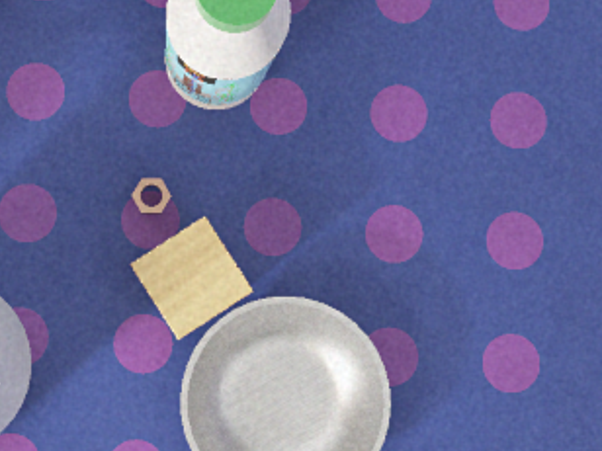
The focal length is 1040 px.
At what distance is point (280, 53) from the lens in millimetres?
507

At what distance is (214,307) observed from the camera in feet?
1.504

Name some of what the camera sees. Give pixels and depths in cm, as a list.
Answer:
- cube [192, 278]: 45.8 cm
- bowl [286, 403]: 49.6 cm

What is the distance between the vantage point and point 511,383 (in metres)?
0.515

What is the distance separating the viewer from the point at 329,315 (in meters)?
0.481

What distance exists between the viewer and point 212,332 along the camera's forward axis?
18.61 inches

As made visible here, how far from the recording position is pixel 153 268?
45.5cm

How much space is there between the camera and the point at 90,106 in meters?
0.493

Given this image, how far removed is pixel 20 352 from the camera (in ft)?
1.485
